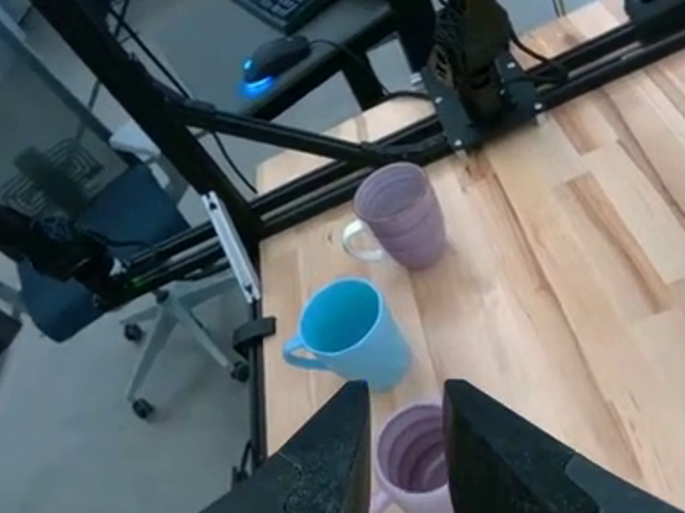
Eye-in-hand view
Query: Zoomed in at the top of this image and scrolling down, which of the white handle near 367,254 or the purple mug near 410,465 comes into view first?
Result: the white handle
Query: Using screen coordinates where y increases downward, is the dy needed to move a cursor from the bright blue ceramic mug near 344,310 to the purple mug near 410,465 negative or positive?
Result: positive
